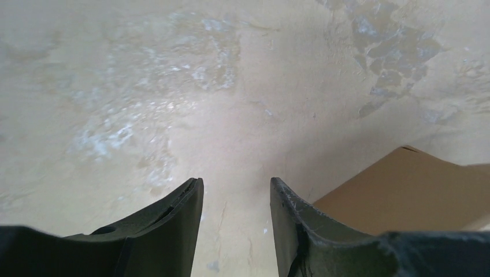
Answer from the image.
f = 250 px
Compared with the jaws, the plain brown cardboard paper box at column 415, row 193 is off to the right.
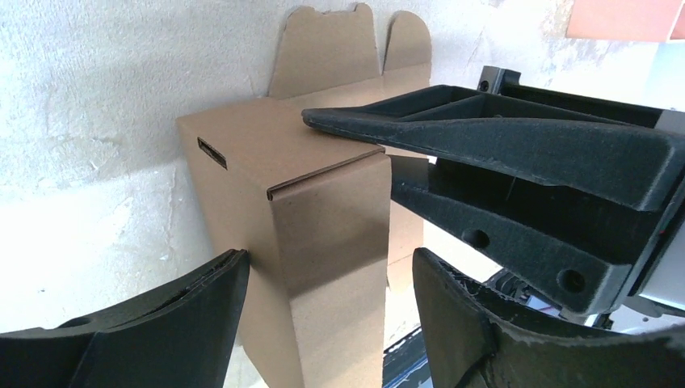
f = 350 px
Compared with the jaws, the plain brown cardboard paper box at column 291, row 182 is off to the left.
